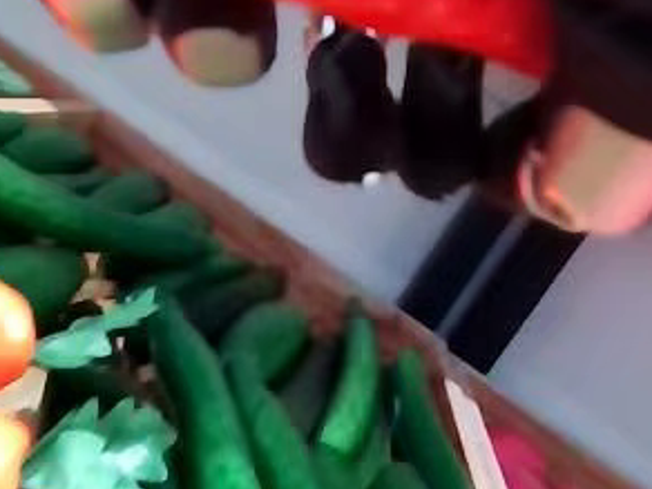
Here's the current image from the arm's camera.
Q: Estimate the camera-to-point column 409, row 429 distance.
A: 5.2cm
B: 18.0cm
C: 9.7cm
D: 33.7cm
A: D
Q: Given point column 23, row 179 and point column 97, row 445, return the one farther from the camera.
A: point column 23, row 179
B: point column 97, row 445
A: A
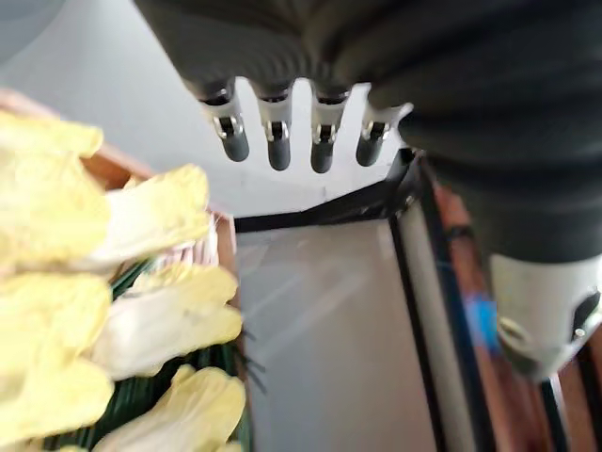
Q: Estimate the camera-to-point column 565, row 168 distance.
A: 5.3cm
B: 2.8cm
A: A
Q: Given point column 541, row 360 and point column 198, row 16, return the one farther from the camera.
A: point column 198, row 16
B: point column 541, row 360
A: B
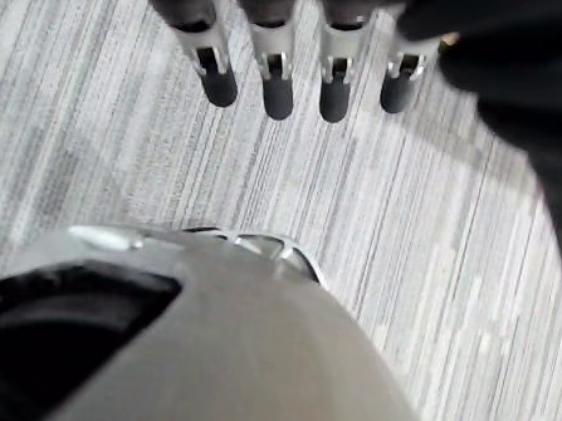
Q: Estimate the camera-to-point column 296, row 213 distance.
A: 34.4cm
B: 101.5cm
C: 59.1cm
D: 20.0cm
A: C
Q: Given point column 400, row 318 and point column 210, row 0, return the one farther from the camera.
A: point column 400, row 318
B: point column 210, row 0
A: A
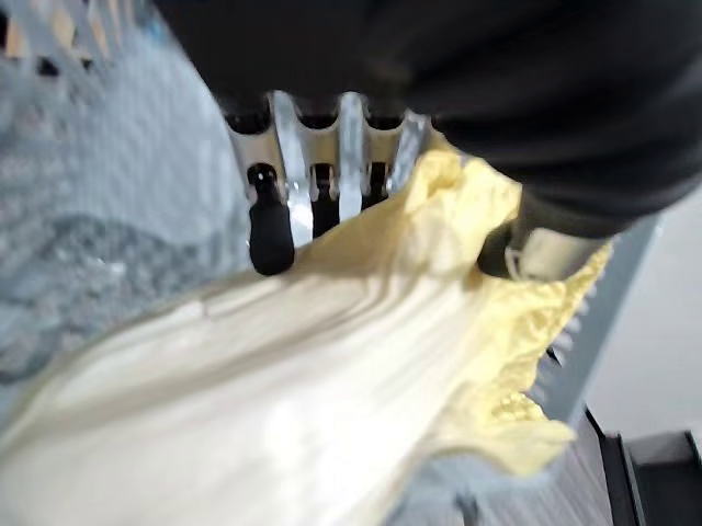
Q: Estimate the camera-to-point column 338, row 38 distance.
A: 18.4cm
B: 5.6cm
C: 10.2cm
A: B
